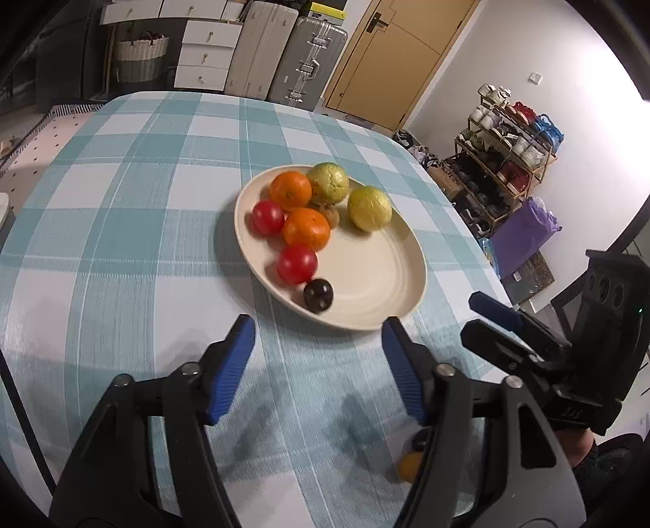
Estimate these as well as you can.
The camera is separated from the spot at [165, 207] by twenty-one centimetres.
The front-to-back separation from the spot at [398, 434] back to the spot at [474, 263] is twenty-three centimetres.
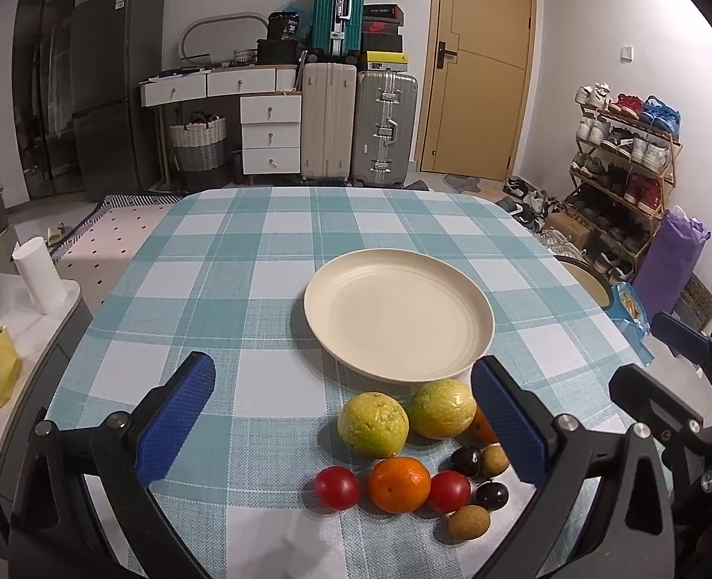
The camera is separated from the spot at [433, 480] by eighteen centimetres.
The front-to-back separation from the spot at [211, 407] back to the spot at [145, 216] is one hundred twenty-two centimetres.
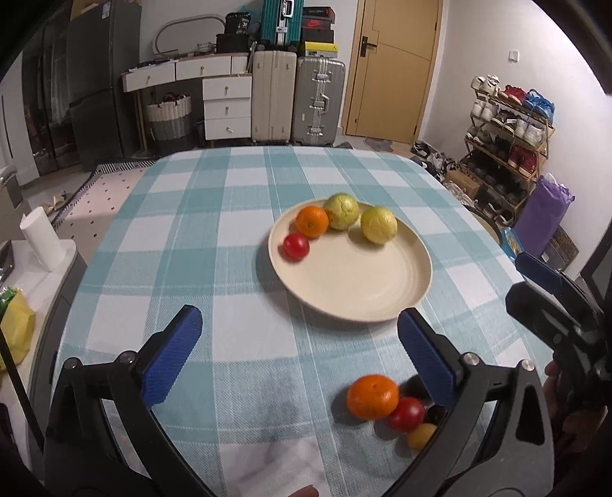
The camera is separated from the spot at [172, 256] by twenty-eight centimetres.
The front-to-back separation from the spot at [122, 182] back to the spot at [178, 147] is twenty-seven centimetres.
